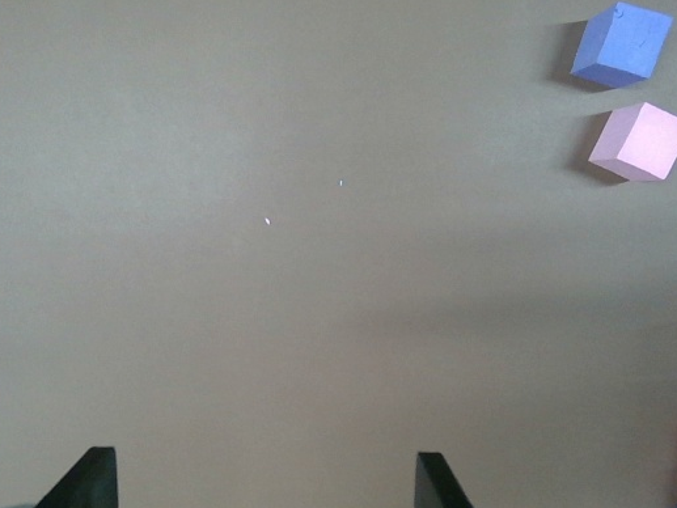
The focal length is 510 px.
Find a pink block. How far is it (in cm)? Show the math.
Pixel: (642, 139)
Edge pixels: (605, 126), (676, 159)
Apparent size = √((676 - 605)² + (159 - 126)²) = 78 px
Real size ≈ 8.2 cm
Distance = focal length × real size / apparent size = 510 × 8.2 / 78 = 53.6 cm
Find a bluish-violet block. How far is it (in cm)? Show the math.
Pixel: (622, 43)
Edge pixels: (584, 33), (658, 57)
Apparent size = √((658 - 584)² + (57 - 33)²) = 78 px
Real size ≈ 7.9 cm
Distance = focal length × real size / apparent size = 510 × 7.9 / 78 = 51.7 cm
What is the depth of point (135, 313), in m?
0.649
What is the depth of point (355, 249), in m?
0.628
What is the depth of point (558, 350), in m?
0.645
